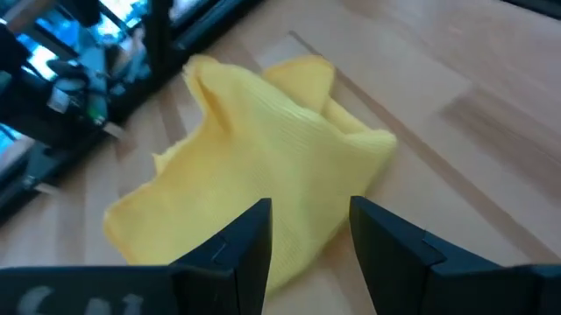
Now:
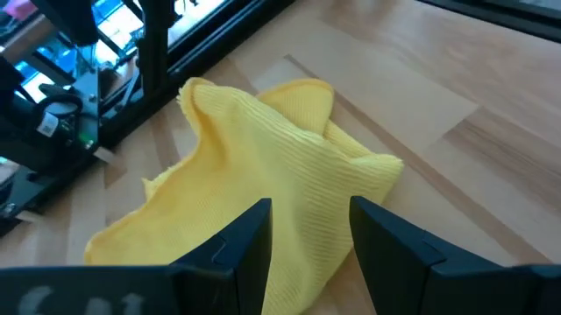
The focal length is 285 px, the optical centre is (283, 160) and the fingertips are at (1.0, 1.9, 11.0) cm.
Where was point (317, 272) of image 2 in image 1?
[316, 237]
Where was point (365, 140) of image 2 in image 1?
[362, 115]
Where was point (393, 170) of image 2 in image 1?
[386, 145]
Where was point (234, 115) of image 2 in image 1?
[238, 94]
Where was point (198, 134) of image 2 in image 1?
[204, 111]
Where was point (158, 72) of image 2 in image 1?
[162, 48]
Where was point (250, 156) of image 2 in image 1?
[254, 132]
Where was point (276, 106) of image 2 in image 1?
[278, 83]
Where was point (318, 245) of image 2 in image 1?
[316, 213]
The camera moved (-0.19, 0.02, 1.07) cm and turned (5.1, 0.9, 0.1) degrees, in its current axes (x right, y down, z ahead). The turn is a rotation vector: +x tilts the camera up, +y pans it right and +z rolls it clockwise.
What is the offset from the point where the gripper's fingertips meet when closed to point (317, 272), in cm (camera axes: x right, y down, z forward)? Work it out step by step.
Match in image 1: (316, 237)
Lens distortion: small
Without the rotation = (316, 237) rotated by (-5.1, -0.9, -0.1) degrees = (313, 265)
Disparity in y = 265 - 272 = -7 px, too small to triangulate
Estimated depth ≈ 13.0 cm
Right of the camera = (x - centre x) · depth / focal length = (317 - 283) · 13.0 / 285 = 1.6 cm
Down from the camera = (y - centre y) · depth / focal length = (272 - 160) · 13.0 / 285 = 5.1 cm
From the fingertips = (right, down, depth) - fingertips = (1.6, 5.1, 13.0) - (1.0, 1.9, 11.0) = (0.6, 3.2, 2.0) cm
Between the fingers? no
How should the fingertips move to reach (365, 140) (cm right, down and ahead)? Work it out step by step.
Match in image 1: (362, 115)
Lens distortion: small
Without the rotation = (362, 115) rotated by (-5.1, -0.9, -0.1) degrees = (356, 141)
Disparity in x = 356 - 365 = -9 px, too small to triangulate
Estimated depth ≈ 17.6 cm
Right of the camera = (x - centre x) · depth / focal length = (365 - 283) · 17.6 / 285 = 5.1 cm
Down from the camera = (y - centre y) · depth / focal length = (140 - 160) · 17.6 / 285 = -1.2 cm
From the fingertips = (right, down, depth) - fingertips = (5.1, -1.2, 17.6) - (1.0, 1.9, 11.0) = (4.1, -3.1, 6.6) cm
Between the fingers? no
